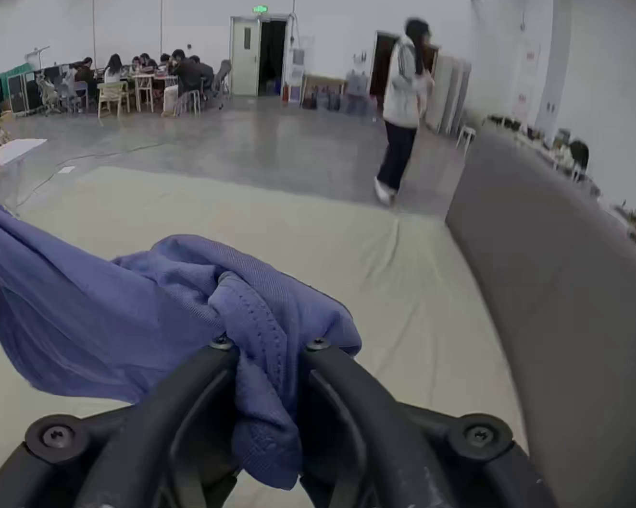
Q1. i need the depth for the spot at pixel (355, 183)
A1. approximately 2.86 meters

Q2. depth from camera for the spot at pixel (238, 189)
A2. approximately 1.24 meters

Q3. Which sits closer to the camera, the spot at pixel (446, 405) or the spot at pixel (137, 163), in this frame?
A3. the spot at pixel (446, 405)

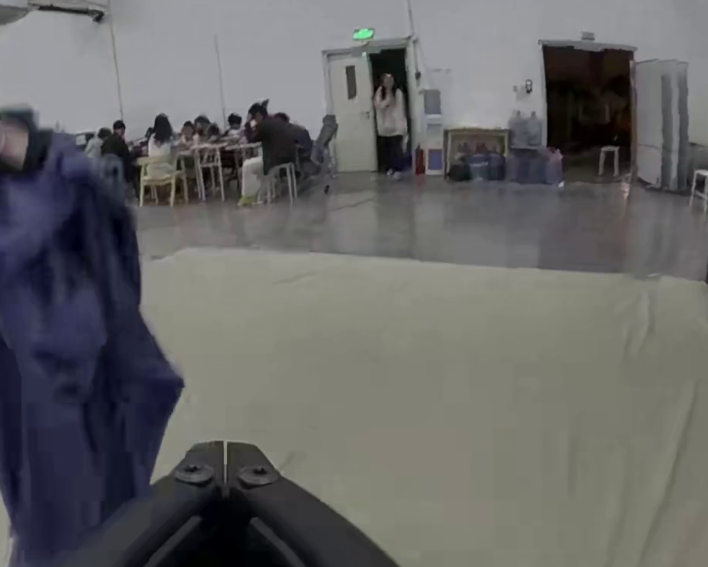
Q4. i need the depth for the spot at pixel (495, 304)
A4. approximately 1.14 meters

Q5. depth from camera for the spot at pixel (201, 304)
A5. approximately 1.16 meters

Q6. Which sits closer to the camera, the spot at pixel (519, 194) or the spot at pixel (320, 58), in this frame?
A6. the spot at pixel (519, 194)

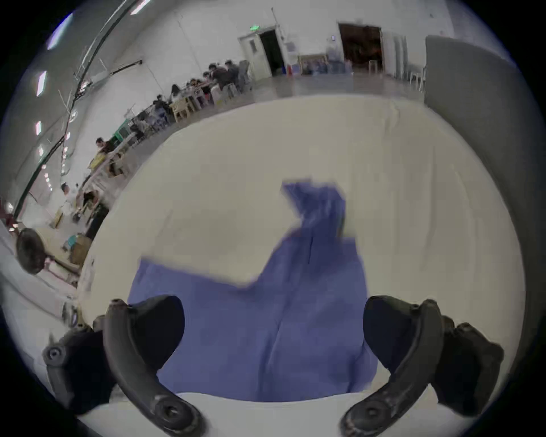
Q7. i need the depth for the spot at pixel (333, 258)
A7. approximately 0.26 meters

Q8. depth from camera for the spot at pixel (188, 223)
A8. approximately 0.41 meters

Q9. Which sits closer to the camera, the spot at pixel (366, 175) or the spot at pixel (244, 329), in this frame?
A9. the spot at pixel (244, 329)

